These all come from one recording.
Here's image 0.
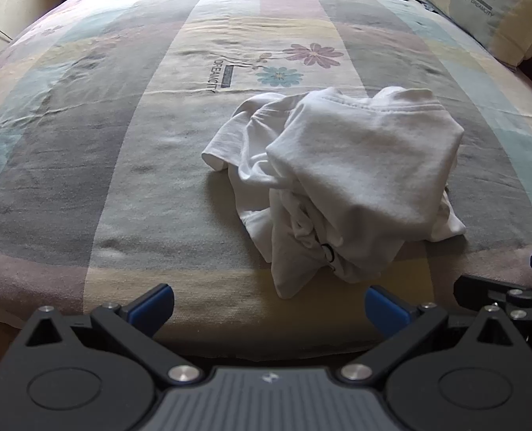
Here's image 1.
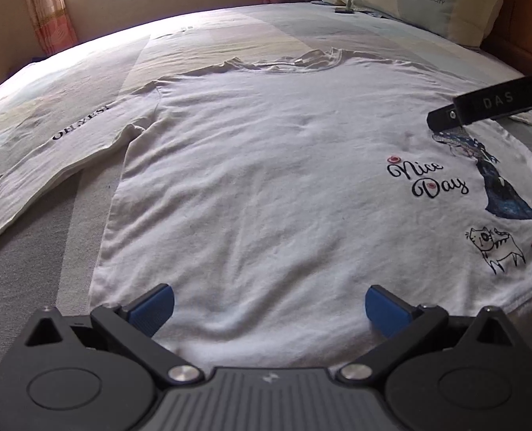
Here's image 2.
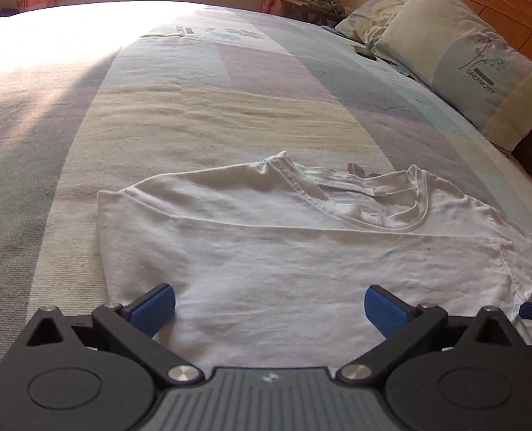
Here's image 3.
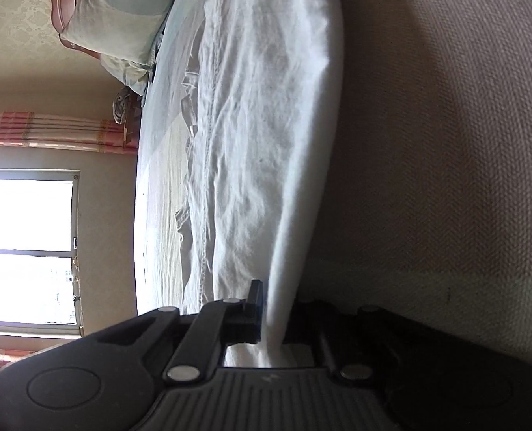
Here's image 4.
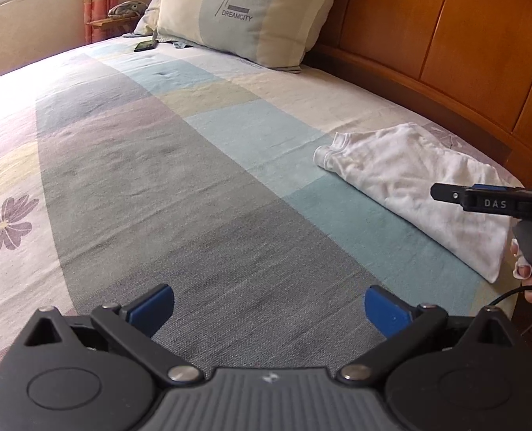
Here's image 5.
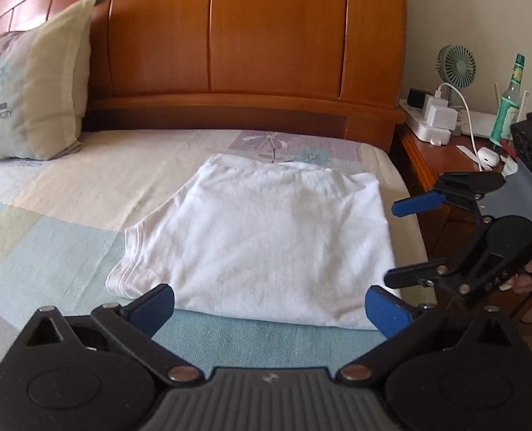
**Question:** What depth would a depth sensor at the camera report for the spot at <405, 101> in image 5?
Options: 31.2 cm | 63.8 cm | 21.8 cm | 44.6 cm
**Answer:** 63.8 cm

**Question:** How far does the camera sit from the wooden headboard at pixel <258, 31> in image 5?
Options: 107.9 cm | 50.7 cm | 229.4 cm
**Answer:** 50.7 cm

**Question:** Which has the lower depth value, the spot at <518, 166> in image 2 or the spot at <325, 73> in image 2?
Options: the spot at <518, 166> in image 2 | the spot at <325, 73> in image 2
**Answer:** the spot at <325, 73> in image 2

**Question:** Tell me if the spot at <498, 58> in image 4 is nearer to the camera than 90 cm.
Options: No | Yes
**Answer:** Yes

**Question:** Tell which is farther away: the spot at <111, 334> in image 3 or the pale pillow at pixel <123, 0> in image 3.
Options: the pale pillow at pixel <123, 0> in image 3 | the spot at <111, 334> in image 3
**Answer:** the pale pillow at pixel <123, 0> in image 3

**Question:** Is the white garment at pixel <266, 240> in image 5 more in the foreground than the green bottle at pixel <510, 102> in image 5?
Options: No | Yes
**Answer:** Yes

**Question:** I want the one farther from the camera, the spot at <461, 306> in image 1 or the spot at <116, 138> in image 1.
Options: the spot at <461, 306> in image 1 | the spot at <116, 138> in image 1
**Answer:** the spot at <116, 138> in image 1

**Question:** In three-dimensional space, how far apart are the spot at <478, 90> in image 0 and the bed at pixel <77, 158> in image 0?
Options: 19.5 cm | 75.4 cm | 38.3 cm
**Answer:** 75.4 cm

